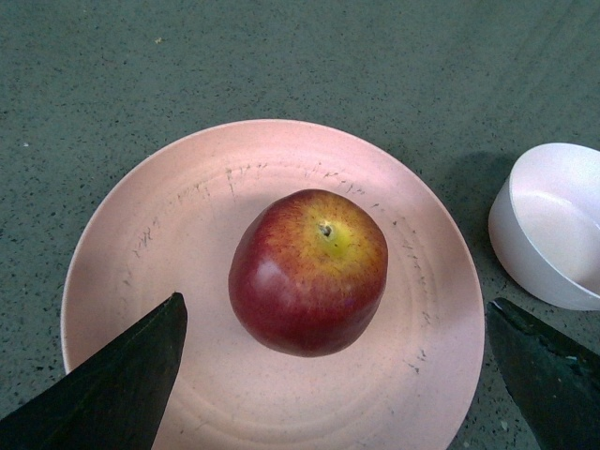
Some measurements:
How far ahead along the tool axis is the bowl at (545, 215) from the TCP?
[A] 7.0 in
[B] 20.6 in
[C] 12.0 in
A
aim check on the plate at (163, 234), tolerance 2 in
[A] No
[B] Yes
A
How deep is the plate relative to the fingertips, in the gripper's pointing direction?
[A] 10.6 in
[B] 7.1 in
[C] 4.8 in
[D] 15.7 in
C
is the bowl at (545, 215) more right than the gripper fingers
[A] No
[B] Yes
B
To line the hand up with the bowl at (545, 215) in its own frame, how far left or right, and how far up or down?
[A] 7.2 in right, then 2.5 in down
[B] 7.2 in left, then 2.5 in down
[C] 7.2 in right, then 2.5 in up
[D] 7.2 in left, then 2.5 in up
A
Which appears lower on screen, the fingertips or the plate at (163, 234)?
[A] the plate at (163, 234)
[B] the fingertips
B
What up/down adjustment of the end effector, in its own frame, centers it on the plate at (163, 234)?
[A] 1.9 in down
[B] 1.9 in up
A
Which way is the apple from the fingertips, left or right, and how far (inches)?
0.2 in left
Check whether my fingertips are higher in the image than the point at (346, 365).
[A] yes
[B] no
A
